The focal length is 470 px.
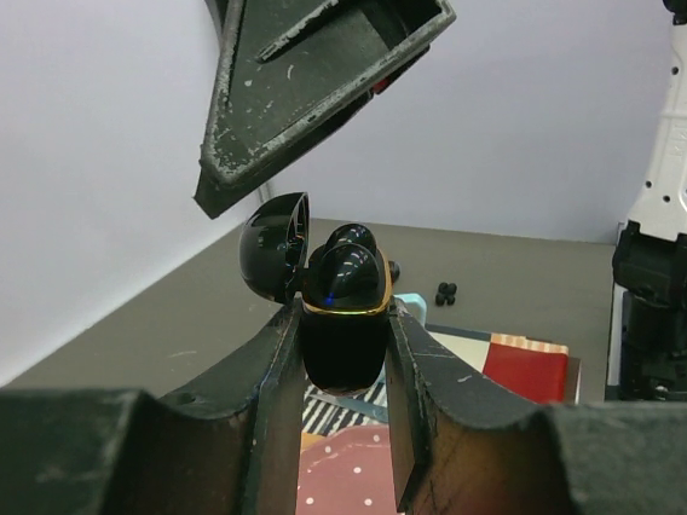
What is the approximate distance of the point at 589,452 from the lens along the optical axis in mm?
32

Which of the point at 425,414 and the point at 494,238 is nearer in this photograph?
the point at 425,414

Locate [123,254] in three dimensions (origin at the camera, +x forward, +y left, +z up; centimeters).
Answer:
(81.4, 38.0, 0.5)

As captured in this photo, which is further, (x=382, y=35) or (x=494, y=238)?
(x=494, y=238)

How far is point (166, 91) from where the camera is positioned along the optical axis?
2.789ft

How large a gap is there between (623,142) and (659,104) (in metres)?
0.068

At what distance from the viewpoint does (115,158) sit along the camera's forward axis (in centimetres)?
78.0

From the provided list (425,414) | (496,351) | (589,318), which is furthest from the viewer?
(589,318)

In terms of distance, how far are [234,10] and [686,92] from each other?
16.79 inches

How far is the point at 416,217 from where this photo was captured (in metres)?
0.939

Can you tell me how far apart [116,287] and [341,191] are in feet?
1.550

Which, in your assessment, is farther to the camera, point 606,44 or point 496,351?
point 606,44

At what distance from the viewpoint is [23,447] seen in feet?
0.109

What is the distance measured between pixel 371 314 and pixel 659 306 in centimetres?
46.4

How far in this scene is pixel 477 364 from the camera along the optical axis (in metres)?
0.540

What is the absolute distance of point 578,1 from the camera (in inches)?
25.92

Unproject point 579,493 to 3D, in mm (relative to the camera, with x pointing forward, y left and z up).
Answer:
(31, -15, -15)

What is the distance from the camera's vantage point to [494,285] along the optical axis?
0.680 metres

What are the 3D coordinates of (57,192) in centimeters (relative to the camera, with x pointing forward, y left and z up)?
(70.3, 43.1, 9.8)

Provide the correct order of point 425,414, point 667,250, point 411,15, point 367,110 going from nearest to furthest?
point 425,414 → point 411,15 → point 667,250 → point 367,110

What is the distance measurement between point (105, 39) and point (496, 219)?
0.726 m

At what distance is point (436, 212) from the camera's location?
915mm
